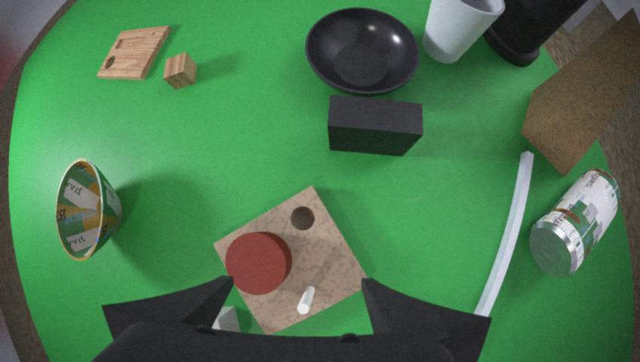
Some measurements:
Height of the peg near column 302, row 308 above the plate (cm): 5
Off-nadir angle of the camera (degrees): 10
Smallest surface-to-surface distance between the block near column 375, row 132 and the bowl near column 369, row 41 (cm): 2
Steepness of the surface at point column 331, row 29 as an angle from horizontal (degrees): 53
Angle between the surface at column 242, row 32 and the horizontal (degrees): 0
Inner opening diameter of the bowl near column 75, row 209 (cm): 10
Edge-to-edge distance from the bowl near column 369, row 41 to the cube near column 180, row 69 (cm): 13
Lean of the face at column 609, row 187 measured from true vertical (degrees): 65
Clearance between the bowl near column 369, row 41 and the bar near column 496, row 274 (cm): 15
